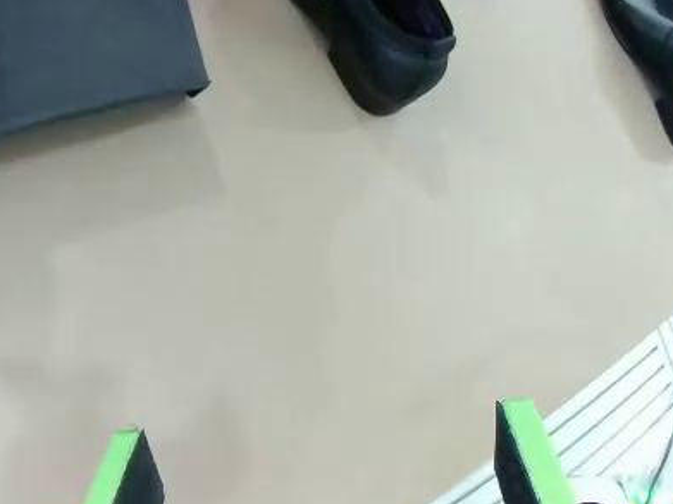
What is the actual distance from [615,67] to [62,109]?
642mm

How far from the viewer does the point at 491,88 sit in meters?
0.605

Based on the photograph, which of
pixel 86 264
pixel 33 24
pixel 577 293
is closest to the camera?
pixel 33 24

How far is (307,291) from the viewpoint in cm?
47.1

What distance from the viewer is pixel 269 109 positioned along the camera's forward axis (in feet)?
1.627

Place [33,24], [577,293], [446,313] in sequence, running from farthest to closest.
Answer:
[577,293]
[446,313]
[33,24]

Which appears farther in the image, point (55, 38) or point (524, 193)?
point (524, 193)

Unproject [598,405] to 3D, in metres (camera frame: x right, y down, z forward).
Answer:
(0.336, 0.195, 0.740)

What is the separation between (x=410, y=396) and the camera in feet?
1.589

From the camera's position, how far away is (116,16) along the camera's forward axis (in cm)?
38.0

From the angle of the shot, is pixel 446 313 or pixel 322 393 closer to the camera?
pixel 322 393

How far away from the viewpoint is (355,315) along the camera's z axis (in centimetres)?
48.2

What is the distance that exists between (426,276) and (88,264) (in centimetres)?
26.8

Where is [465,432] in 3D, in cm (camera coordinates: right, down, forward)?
(10.7, 14.9, 49.7)

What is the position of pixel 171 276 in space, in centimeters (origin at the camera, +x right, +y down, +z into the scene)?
(-11.6, 1.7, 43.2)

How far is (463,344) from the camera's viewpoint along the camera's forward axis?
1.695 ft

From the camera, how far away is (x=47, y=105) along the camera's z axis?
0.359 meters

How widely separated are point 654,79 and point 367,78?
446 millimetres

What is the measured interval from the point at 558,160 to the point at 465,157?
0.401 ft

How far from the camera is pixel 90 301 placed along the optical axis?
0.404m

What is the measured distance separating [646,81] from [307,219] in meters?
0.532

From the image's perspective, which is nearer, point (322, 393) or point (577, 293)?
point (322, 393)

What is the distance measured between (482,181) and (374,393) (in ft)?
0.736
